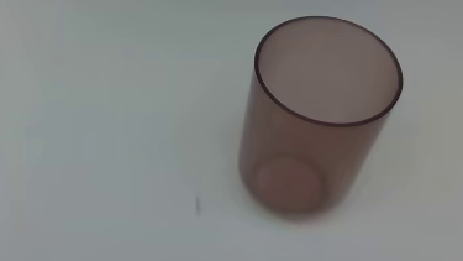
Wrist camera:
Operator: Please work out how wide the mauve cup is. Answer in m. Use a full sentence.
Robot: The width across the mauve cup works out to 0.063m.
Operator: Quick one: depth of the mauve cup? Answer in m. Use a full sentence.
Robot: The distance from the camera to the mauve cup is 0.389m.
Operator: So how long's the mauve cup? Answer in m. Use a full sentence.
Robot: End to end, the mauve cup spans about 0.105m.
